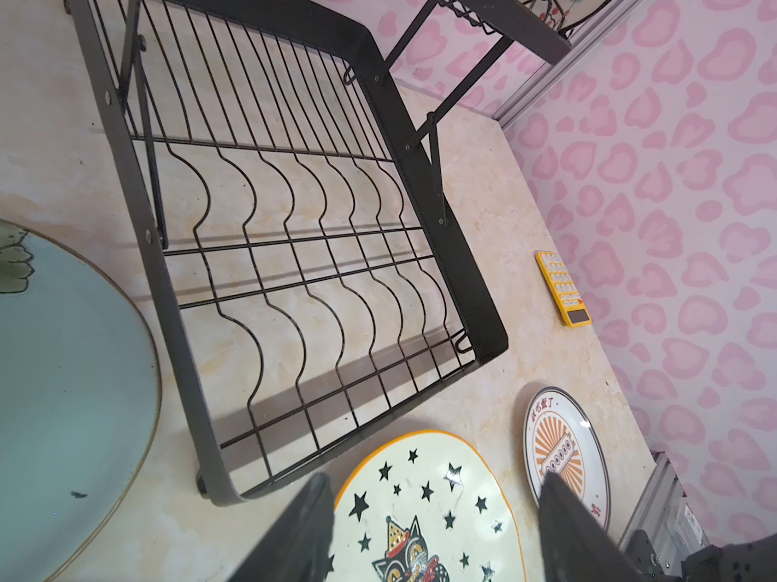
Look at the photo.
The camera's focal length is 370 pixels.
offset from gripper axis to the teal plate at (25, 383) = Left 22.6 centimetres; down 5.0 centimetres.
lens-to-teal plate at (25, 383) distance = 20.4 centimetres.
